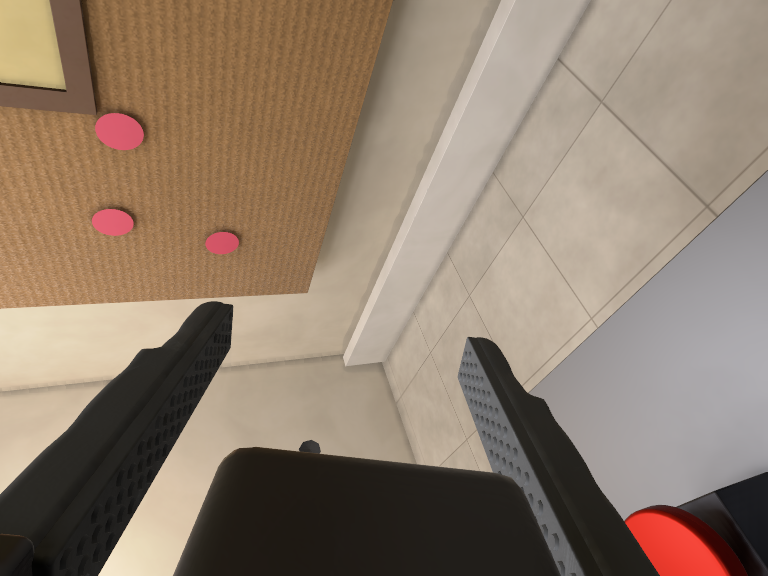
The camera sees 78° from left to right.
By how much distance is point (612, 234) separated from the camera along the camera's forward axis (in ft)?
4.98

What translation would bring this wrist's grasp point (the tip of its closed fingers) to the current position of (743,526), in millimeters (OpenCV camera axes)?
(299, 171, 213)

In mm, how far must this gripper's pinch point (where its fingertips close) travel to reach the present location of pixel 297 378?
2864

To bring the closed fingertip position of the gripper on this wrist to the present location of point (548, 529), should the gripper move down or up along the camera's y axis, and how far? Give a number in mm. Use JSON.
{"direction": "down", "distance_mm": 28}

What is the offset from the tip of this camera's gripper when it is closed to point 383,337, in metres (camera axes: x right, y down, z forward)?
(0.009, 0.282, 2.721)

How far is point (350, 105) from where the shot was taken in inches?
59.77

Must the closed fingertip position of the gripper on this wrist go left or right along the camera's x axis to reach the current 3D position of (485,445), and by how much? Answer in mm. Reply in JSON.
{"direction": "right", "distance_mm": 41}

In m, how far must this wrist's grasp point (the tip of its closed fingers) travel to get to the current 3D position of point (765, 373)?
0.44

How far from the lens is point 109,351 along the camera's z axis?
2397 millimetres

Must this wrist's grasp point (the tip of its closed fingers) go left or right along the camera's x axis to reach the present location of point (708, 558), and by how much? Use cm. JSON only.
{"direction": "right", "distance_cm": 25.3}

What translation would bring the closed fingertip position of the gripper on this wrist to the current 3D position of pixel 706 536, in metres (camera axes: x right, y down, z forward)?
(0.256, 0.169, 0.192)

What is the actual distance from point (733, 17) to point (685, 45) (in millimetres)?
120

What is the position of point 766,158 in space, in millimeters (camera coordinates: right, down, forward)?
(905, -306, 1125)

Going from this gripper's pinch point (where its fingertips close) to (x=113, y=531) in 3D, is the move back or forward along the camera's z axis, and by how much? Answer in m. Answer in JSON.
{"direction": "back", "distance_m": 0.081}

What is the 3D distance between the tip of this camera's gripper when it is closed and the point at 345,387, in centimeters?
289.9

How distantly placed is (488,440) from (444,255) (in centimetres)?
231.1

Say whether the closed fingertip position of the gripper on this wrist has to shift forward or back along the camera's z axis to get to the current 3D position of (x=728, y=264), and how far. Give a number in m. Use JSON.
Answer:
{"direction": "forward", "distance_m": 0.283}

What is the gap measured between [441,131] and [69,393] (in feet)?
7.49

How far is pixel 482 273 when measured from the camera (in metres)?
2.15

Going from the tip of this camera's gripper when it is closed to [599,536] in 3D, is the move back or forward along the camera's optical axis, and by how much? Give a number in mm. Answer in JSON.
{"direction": "back", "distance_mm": 81}
